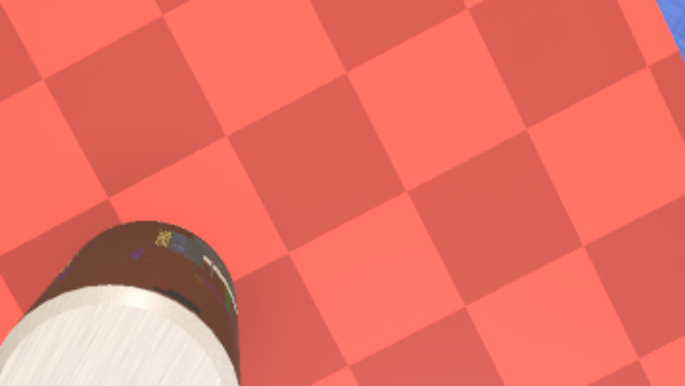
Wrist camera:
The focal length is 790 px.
distance from point [309, 294] to the can near [123, 373] is roughly one hundred twenty-seven millimetres
distance from point [39, 25] to point [469, 81] is roughly one hundred seventy-six millimetres
distance from point [386, 114] to point [261, 315] is roughly ninety-nine millimetres
distance from point [12, 285] to point [204, 323] is roughly one hundred thirty-five millimetres
Comparing the can near [123, 373] with point [12, 285], the nearer to the camera is the can near [123, 373].
The image puts point [204, 323] at a depth of two hundred twenty-one millimetres.
From where the picture was taken, point [309, 294] is about three hundred thirty-four millimetres away.
